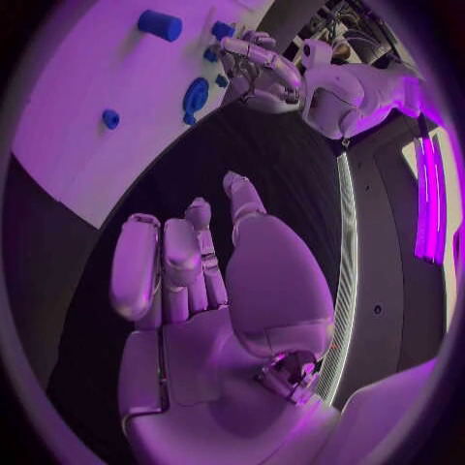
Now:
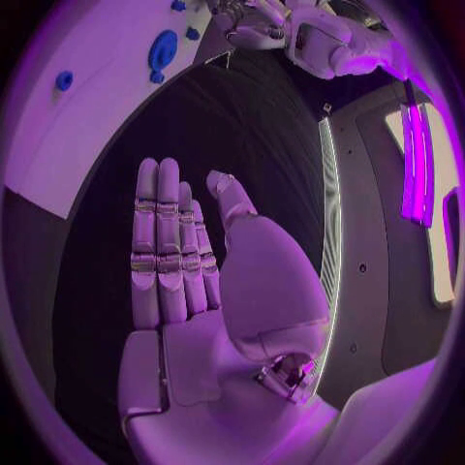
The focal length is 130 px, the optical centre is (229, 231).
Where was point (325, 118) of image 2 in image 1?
[344, 153]
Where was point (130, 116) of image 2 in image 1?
[164, 150]
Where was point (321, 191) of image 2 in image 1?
[338, 229]
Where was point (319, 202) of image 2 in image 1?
[336, 241]
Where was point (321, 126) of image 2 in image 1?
[339, 161]
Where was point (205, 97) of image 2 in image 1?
[231, 132]
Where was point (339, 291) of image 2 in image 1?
[352, 334]
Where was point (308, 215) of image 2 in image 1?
[324, 255]
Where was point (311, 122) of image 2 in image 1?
[330, 159]
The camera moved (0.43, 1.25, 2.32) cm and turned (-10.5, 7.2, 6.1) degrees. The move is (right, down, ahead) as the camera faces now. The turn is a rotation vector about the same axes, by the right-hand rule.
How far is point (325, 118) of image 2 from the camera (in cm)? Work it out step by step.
Same point in image 1: (344, 153)
Lens distortion: too large to triangulate
Depth by eye ≈ 179.5 cm
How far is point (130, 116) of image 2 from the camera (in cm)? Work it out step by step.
Same point in image 1: (164, 150)
Lens distortion: too large to triangulate
Depth by eye ≈ 15.9 cm
